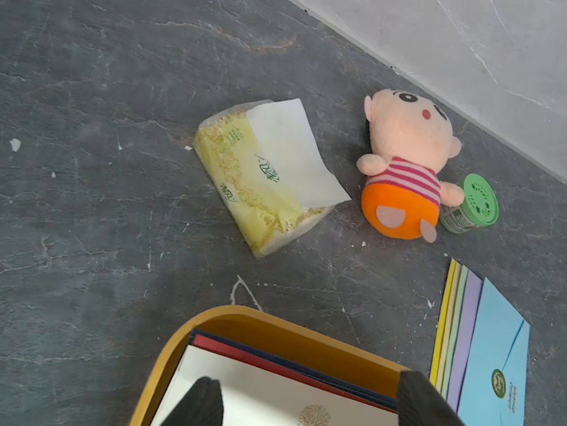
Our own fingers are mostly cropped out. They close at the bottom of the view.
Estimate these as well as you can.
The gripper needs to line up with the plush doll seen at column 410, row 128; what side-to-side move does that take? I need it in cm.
From here, 11.3 cm to the right.
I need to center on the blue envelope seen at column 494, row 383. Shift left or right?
Right, as far as I can tell.
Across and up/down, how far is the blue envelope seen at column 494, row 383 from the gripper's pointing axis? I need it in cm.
Aligning the claw with the blue envelope seen at column 494, row 383 in the tool frame takes 22.8 cm to the right and 28.6 cm down.
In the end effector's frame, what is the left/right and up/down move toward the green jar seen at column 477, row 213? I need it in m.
In the gripper frame, pointing the fingers straight at the green jar seen at column 477, row 213 calls for a shift of 0.219 m to the right and 0.120 m down.
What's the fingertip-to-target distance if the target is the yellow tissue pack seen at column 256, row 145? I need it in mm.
The yellow tissue pack seen at column 256, row 145 is 251 mm away.
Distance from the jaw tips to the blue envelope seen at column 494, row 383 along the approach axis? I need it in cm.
Approx. 21.8 cm.
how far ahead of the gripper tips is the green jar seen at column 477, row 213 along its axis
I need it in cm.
32.8 cm or so.
